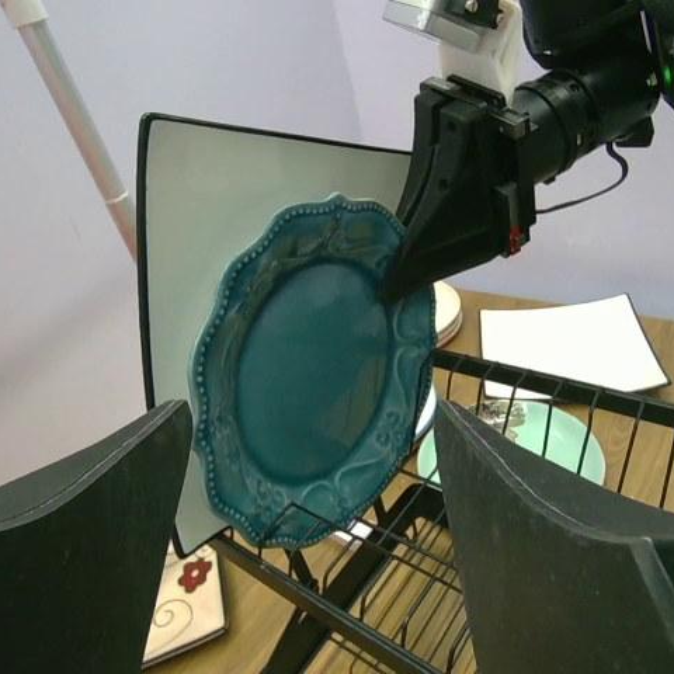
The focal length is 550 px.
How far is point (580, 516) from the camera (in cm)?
7.1
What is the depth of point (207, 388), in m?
0.259
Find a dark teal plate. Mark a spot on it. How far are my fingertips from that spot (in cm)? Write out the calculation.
Where the fingertips would meet: pixel (309, 413), depth ≈ 14.9 cm
Dark teal plate: pixel (309, 372), depth ≈ 32.3 cm
Forward = object depth − fingertip depth = 32.3 − 14.9 = 17.4 cm
Right of the fingertips ≈ -0.8 cm
Down from the fingertips ≈ -0.2 cm
Distance = √(forward² + right² + down²) = √(17.4² + (-0.8)² + (-0.2)²) = 17.4 cm
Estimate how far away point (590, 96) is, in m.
0.311
